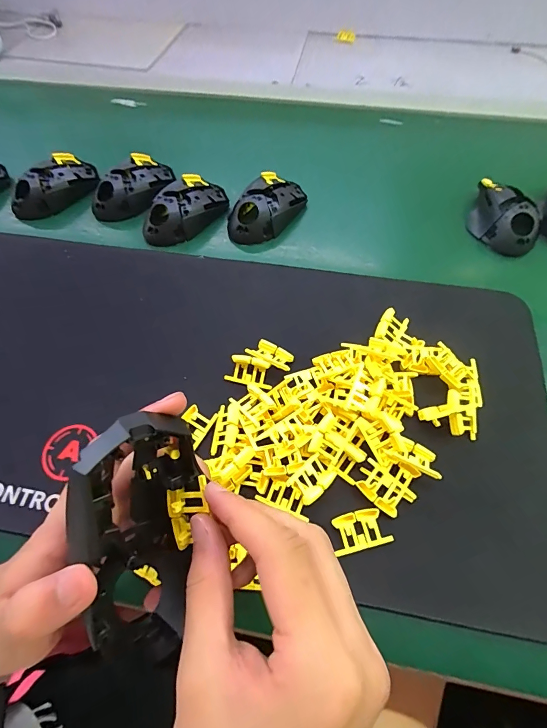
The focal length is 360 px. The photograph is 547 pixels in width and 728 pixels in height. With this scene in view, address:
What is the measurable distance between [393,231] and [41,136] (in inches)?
28.24

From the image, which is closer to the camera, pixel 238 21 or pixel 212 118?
pixel 212 118

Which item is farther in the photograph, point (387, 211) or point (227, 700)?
point (387, 211)

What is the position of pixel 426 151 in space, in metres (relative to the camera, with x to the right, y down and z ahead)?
(0.272, -0.380, 0.646)

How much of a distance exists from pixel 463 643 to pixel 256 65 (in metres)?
1.118

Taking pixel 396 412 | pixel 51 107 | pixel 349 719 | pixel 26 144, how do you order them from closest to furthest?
pixel 349 719 < pixel 396 412 < pixel 51 107 < pixel 26 144

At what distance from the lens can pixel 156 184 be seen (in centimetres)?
46.7

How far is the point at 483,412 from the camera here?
0.309 meters

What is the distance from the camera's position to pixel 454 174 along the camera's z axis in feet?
2.239

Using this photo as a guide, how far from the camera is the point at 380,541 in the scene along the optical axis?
0.267 m

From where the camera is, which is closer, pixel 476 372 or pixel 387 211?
pixel 476 372

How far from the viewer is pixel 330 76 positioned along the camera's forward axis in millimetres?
797

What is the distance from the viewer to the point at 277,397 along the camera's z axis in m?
0.310

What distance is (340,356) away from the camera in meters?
0.329

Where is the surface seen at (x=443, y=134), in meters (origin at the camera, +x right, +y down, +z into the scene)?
(0.292, -0.395, 0.620)

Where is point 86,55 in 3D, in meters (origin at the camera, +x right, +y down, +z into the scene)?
(-0.336, -0.557, 0.651)

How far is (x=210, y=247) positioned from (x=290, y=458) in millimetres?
294

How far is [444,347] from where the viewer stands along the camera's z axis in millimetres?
331

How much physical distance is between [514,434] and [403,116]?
0.549 meters

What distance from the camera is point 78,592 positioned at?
13.8cm

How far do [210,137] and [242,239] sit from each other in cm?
38.1

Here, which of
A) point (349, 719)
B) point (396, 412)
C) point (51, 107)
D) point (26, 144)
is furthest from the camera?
point (26, 144)

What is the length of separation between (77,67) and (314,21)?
0.557 m
